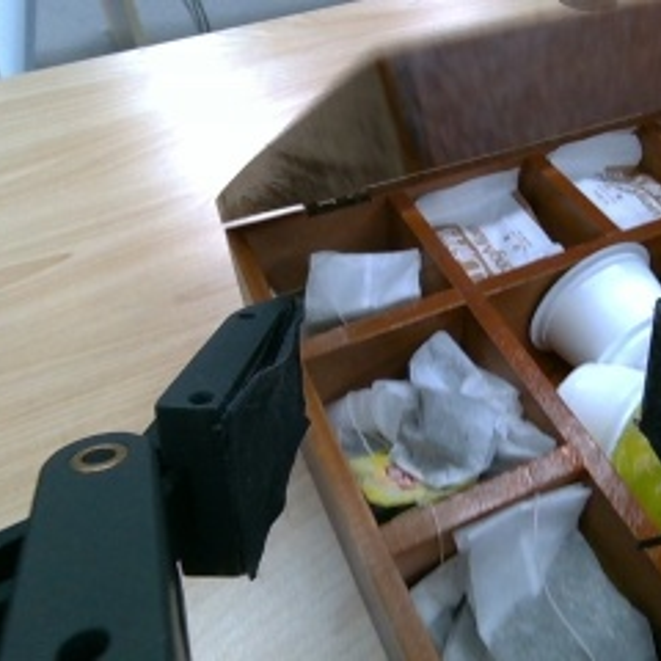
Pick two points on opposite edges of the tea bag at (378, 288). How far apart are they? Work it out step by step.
Real span ≈ 3.9 cm
Endpoints: (306, 291), (418, 287)
Apparent span = sqrt((418 - 306)^2 + (291 - 287)^2) = 112 px
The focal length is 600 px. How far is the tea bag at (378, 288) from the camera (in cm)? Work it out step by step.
Depth = focal length * real span / apparent span = 600 * 3.9 / 112 = 20.9 cm
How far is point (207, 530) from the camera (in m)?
0.075
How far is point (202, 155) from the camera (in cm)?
33.2
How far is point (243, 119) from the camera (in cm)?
35.7
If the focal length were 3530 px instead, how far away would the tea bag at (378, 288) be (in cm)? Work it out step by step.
Depth = focal length * real span / apparent span = 3530 * 3.9 / 112 = 122.9 cm
